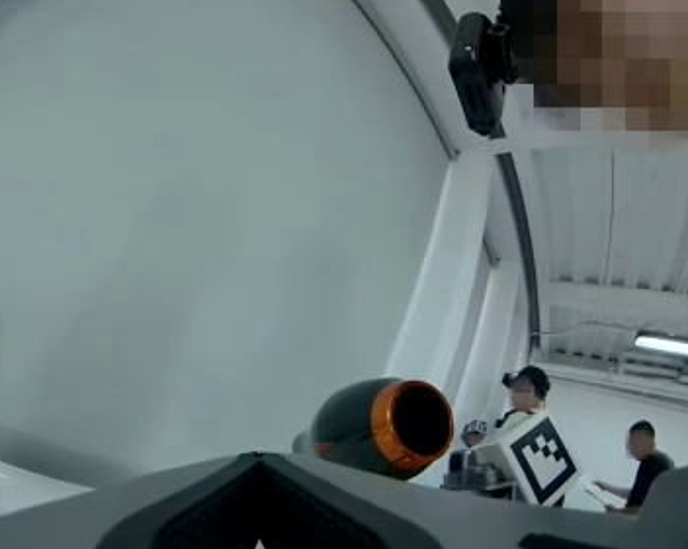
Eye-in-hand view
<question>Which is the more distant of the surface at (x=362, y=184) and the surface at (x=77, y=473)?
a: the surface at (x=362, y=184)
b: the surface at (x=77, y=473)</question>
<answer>a</answer>
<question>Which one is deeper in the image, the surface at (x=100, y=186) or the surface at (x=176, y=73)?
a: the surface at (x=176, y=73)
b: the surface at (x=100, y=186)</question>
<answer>a</answer>
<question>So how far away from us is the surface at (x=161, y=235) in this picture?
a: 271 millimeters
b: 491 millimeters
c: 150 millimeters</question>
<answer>b</answer>
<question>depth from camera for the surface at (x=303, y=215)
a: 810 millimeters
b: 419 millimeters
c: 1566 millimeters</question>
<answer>a</answer>
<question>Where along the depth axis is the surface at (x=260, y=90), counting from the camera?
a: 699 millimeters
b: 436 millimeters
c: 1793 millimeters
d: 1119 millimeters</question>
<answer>a</answer>
